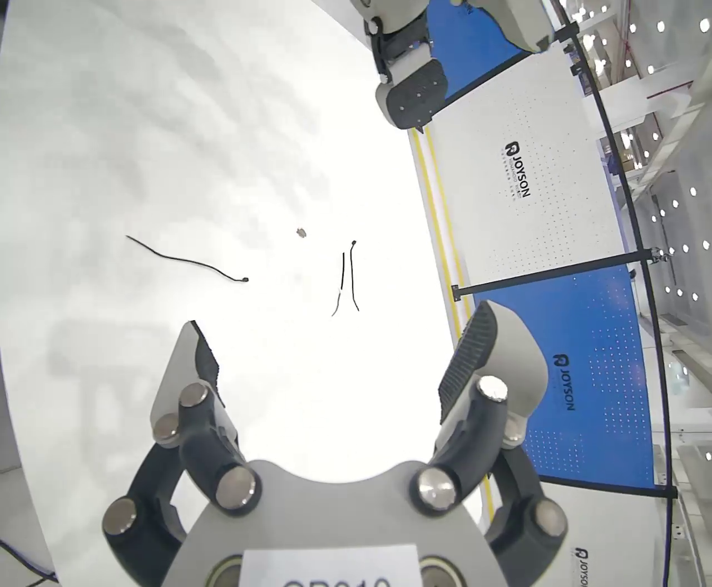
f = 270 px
Camera distance of the surface at <315, 63>? No need to be exact. Spell it out.
=> thirty-eight centimetres
Estimate the camera's range to the surface at <326, 245>. No need to be exact. Spell it out.
=> thirty-four centimetres
Checking: how far is the surface at <349, 354> from my camera right now? No need to be exact. Spell it out.
=> thirty-four centimetres
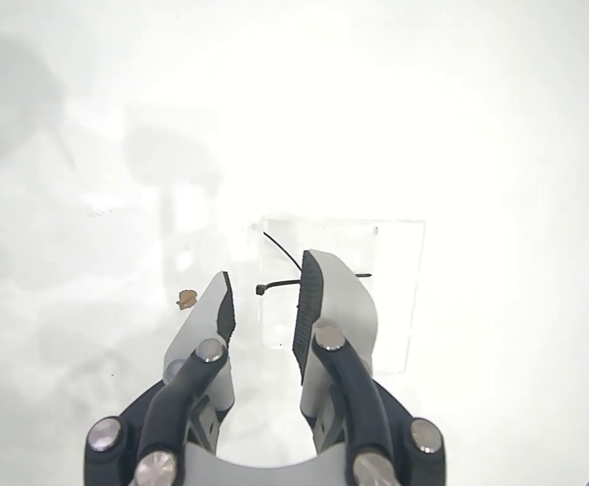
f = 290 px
Camera distance of the surface at <427, 316>? No need to be exact. Spell it out.
=> twenty-four centimetres
Estimate the camera's range to the tabletop at <445, 93>. No need to be exact. Spell it out.
=> twenty-two centimetres
Checking: how far is the surface at <492, 289> from my camera right now? No need to be exact. Spell it out.
=> twenty-six centimetres
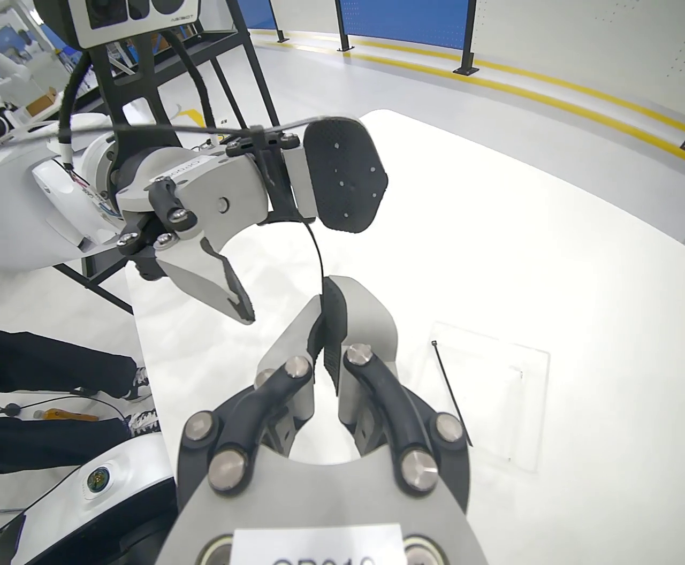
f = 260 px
Camera distance of the surface at <195, 471>? No need to be exact. Spell it out.
=> six centimetres
Estimate the camera's range to the surface at <516, 421>. No need to be exact. Spell it out.
=> twenty-one centimetres
Checking: how far is the surface at <317, 170> from my camera right now? No need to be exact. Spell it out.
=> fourteen centimetres
